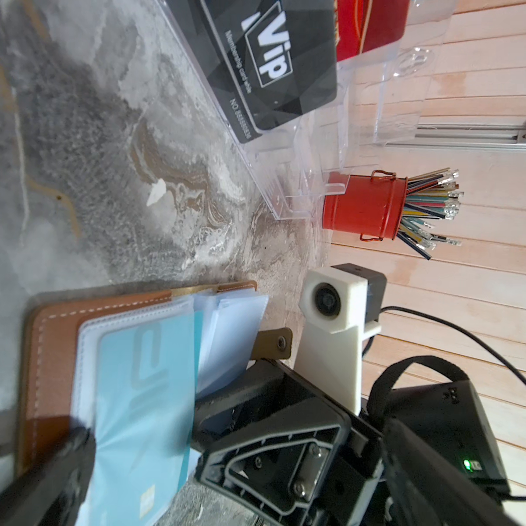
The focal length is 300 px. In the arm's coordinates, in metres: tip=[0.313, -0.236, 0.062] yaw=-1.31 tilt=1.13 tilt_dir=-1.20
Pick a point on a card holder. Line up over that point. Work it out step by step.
Card holder: at (51, 346)
Spot straight below the gripper: (129, 399)
Offset right in the image ≈ -0.020 m
Offset up in the image ≈ 0.032 m
Image right, in the arm's axes = (cos(yaw), sin(yaw)) = (cos(-1.31), sin(-1.31)) = (0.258, -0.966)
Image up, in the arm's axes = (-sin(yaw), cos(yaw)) = (0.966, 0.258)
Move = offset right × image right + offset up × image up = -0.020 × (0.258, -0.966) + 0.032 × (0.966, 0.258) = (0.026, 0.028) m
New position = tip + move = (0.313, -0.236) + (0.026, 0.028) = (0.339, -0.208) m
Distance to move = √(0.026² + 0.028²) = 0.038 m
Lined up already (within 0.02 m)? 0.038 ≥ 0.02, so no
